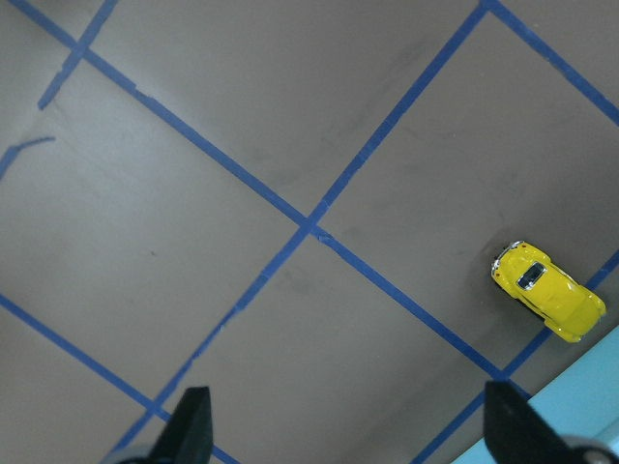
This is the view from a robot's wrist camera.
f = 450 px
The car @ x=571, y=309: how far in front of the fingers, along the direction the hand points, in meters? about 0.22 meters
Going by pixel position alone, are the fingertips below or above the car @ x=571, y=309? below
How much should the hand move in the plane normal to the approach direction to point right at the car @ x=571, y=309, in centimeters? 21 centimeters right; 3 centimeters down
